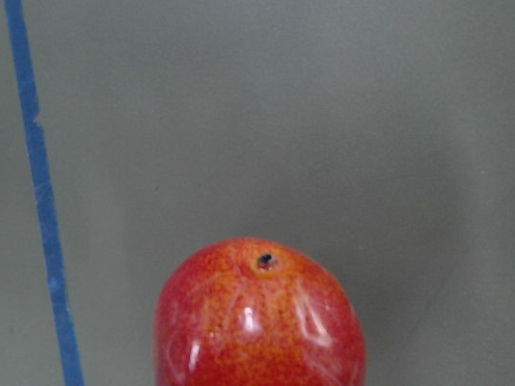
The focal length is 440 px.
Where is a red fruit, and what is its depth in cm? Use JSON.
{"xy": [250, 314], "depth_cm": 13.6}
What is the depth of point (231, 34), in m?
0.215
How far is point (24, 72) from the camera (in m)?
0.232
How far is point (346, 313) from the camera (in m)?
0.148
